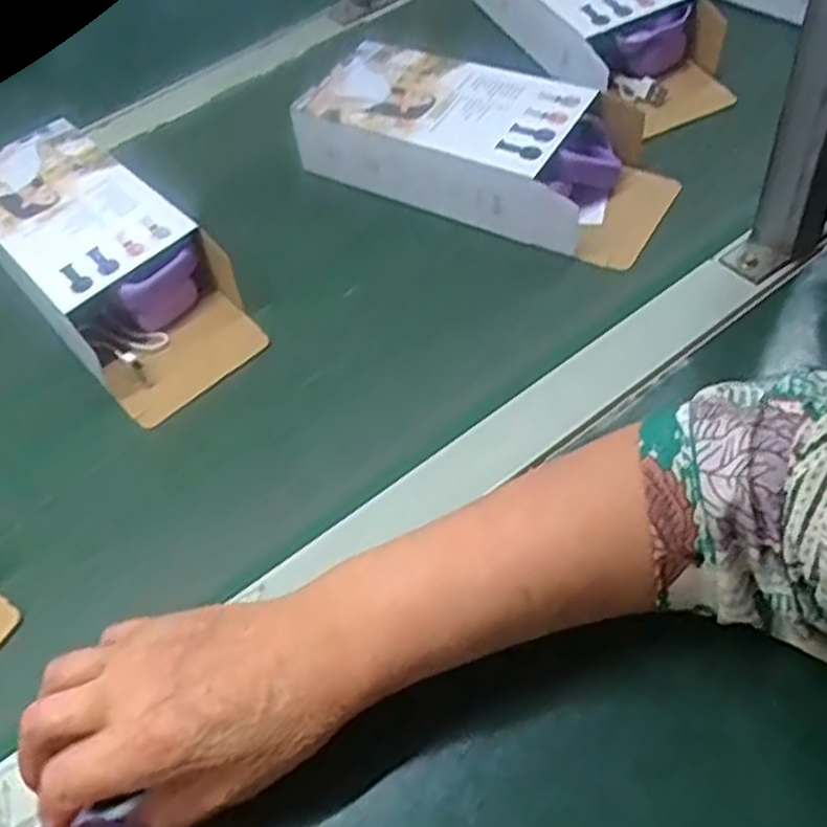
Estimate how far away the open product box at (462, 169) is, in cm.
55.1
